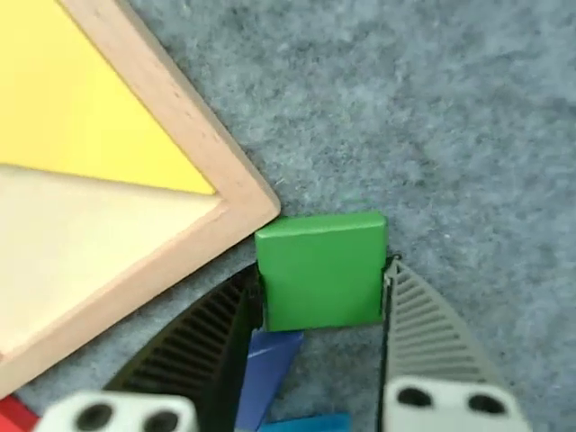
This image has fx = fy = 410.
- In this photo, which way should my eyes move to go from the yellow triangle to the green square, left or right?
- right
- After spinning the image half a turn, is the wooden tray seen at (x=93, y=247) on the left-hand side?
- no
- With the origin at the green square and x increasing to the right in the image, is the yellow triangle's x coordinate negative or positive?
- negative
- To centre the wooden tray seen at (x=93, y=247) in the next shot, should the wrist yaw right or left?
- left
